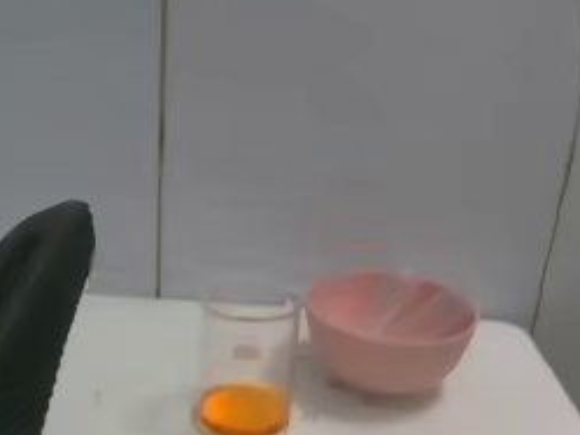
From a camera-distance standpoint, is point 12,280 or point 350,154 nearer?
point 12,280

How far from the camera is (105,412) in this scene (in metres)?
0.579

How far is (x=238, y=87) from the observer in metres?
0.720

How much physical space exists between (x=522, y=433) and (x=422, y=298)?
15.7 centimetres

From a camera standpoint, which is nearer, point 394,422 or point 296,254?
point 394,422

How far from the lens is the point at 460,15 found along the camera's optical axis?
70.0cm

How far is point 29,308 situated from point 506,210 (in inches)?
28.07

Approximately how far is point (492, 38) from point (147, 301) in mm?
425

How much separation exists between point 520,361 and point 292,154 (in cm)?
29.6

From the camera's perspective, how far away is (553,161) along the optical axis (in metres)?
0.746

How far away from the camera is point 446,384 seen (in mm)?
660

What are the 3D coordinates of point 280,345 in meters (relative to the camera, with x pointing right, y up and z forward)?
(-0.007, -0.098, 0.571)

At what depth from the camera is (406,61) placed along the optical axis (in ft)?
2.341

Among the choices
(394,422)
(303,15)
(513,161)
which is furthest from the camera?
(513,161)

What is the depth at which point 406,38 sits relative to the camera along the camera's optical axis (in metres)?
0.706

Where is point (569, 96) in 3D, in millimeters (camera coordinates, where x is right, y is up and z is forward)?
(268, 115, 726)

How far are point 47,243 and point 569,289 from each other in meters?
0.762

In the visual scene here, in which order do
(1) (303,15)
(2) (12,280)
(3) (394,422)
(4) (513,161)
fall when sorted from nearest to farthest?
(2) (12,280) → (3) (394,422) → (1) (303,15) → (4) (513,161)

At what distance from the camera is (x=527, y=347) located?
2.427ft

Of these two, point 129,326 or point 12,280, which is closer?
point 12,280

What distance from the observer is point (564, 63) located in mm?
715

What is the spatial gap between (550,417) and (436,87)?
318mm

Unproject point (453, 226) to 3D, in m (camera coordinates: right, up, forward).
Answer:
(0.166, -0.010, 0.766)
